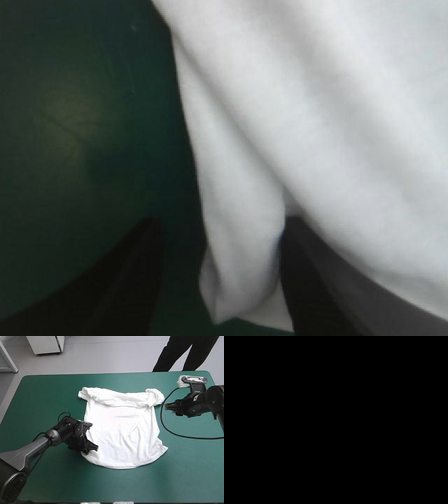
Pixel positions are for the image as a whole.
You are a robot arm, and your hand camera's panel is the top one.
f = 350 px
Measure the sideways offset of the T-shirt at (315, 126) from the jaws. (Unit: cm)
2.5 cm to the right
